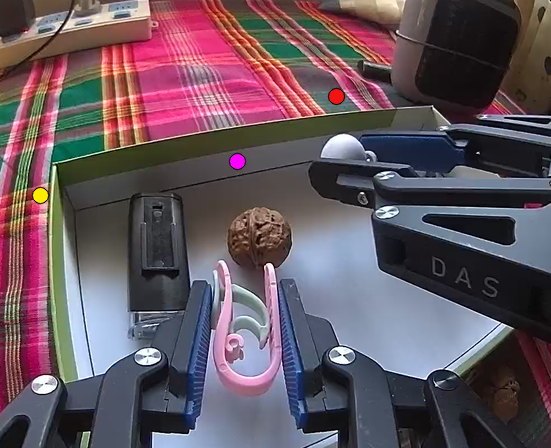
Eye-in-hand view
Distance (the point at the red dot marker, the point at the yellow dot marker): 0.231 m
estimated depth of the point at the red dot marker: 0.268 m
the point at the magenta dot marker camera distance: 0.182 m
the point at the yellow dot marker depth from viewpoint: 0.160 m
